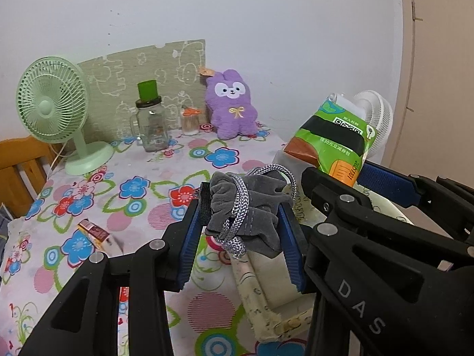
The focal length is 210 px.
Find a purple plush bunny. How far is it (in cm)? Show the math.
Location: (227, 92)
Endpoints: (211, 109), (250, 99)
Apparent size = sqrt((250 - 211)^2 + (109 - 99)^2) = 40 px
Real size: about 11.9 cm
Distance from the camera = focal length * real size / apparent size = 210 * 11.9 / 40 = 62.5 cm
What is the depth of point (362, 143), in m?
0.127
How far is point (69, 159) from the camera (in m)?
0.478
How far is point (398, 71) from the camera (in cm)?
85.1
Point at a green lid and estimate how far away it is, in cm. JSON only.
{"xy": [148, 92], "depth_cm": 47.8}
